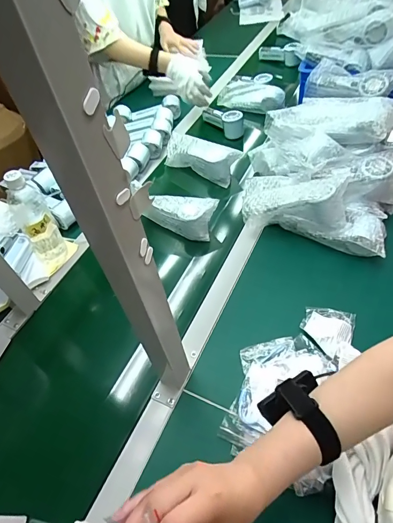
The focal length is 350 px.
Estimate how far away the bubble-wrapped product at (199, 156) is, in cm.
90.5
